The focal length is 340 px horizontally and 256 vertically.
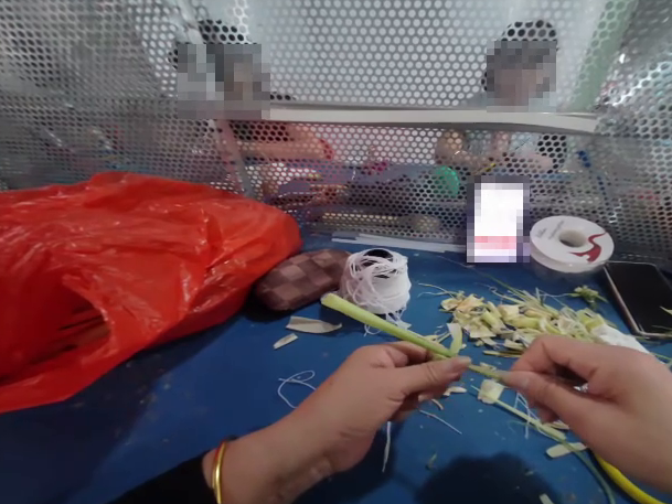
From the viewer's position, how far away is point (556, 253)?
0.420 m

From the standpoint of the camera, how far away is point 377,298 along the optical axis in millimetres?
374

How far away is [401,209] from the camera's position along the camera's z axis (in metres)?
0.608

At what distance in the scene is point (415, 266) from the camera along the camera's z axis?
1.706ft

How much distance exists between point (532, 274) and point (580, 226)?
4.42 inches

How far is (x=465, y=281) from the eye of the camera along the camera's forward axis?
462 mm

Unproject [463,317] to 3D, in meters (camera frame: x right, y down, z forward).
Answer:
(0.153, 0.105, 0.385)

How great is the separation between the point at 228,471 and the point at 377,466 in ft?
0.443

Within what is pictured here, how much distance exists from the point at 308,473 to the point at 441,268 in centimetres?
38.9

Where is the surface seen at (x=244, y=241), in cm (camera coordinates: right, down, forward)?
(-9.0, -1.4, 38.0)

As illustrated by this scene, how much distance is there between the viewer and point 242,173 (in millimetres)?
570

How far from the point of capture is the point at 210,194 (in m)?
0.534

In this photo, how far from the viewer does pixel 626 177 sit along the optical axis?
1.307ft

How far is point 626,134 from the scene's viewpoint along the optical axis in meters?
0.364

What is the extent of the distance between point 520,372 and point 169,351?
0.363 meters

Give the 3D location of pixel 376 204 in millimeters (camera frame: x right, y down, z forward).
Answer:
(77, -114, 628)
